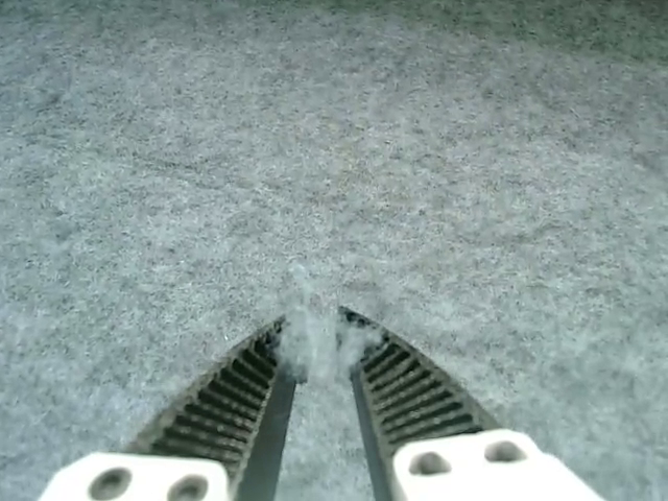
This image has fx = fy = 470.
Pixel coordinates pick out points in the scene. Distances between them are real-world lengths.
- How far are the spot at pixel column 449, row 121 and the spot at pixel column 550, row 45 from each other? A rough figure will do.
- Straight line: 8 cm.
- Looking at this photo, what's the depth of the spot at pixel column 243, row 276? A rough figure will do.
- I'd say 20 cm.
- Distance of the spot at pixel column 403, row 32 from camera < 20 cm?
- No
